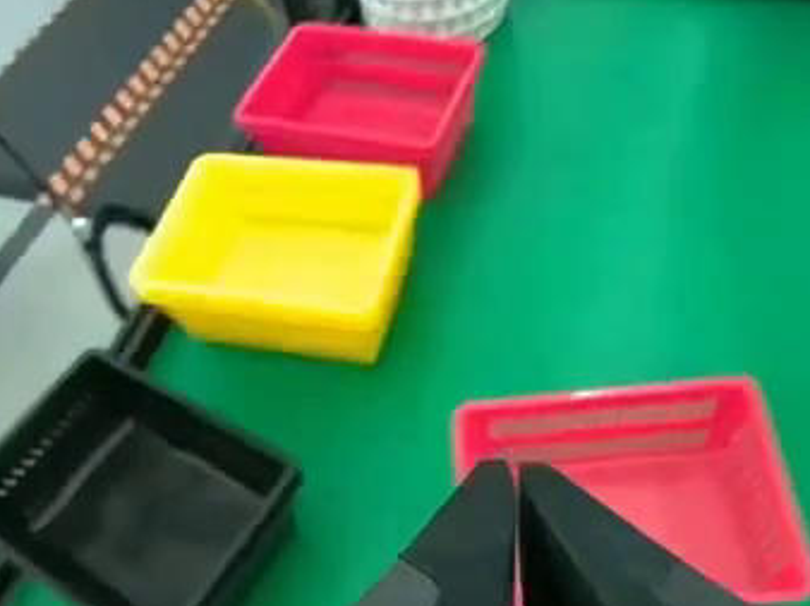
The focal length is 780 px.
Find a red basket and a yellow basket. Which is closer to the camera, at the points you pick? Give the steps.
Red basket: pixel (667, 446), depth ≈ 42.5 cm
Yellow basket: pixel (274, 262), depth ≈ 52.3 cm
Comparison: 42.5 < 52.3
Answer: red basket
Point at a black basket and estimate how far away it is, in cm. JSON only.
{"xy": [130, 494], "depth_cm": 44.2}
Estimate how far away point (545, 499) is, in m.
0.09
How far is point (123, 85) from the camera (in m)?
2.05
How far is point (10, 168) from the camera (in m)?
1.93
